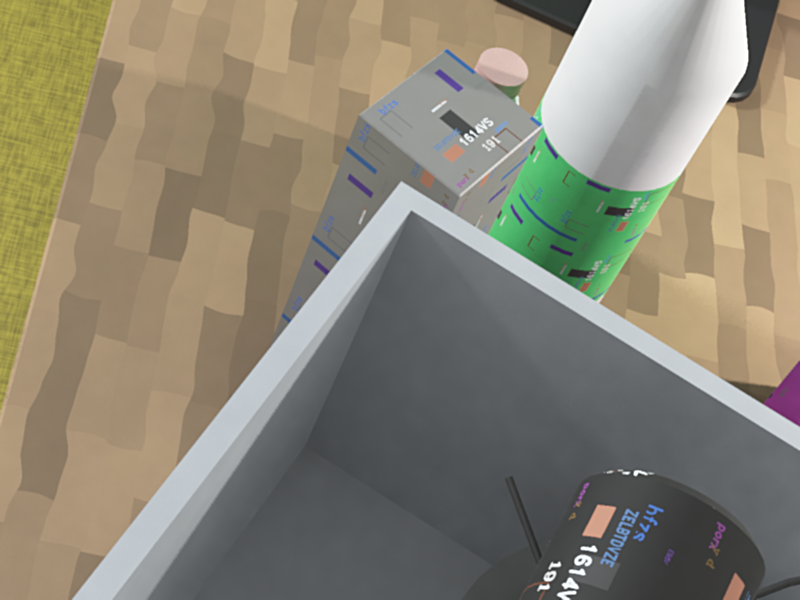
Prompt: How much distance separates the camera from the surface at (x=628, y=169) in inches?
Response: 36 inches

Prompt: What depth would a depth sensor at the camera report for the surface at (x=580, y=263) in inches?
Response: 39 inches

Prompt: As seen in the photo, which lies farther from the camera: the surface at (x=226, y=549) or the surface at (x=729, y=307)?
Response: the surface at (x=729, y=307)

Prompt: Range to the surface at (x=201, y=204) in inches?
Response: 41 inches

